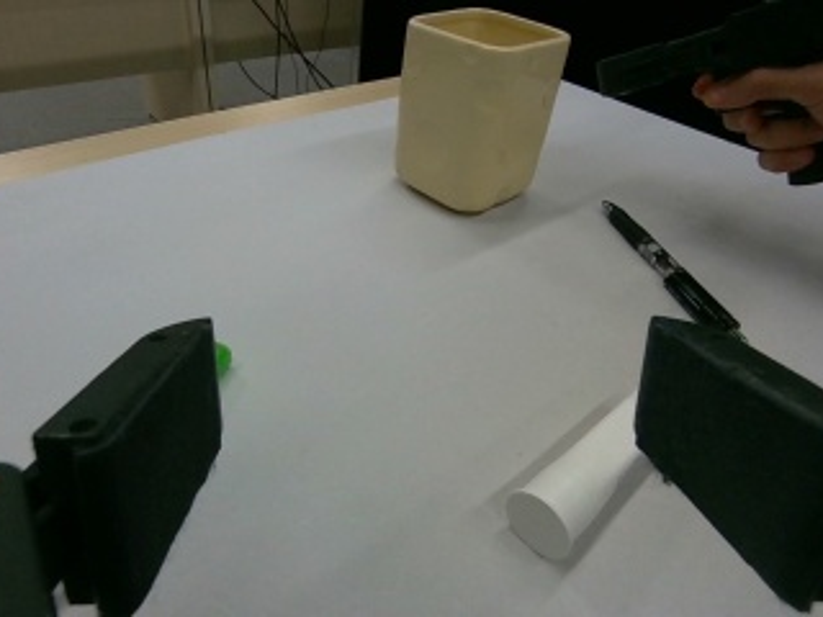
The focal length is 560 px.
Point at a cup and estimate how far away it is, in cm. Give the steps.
Pixel: (479, 109)
Edge pixels: (398, 91), (545, 128)
Apparent span = sqrt((545 - 398)**2 + (128 - 91)**2) = 152 px
True span ~ 10.1 cm
Distance = focal length * true span / apparent span = 560 * 10.1 / 152 = 37.2 cm
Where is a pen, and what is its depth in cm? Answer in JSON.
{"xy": [669, 271], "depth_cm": 34.2}
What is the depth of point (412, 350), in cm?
28.3
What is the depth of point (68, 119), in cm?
207.2
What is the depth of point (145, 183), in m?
0.390
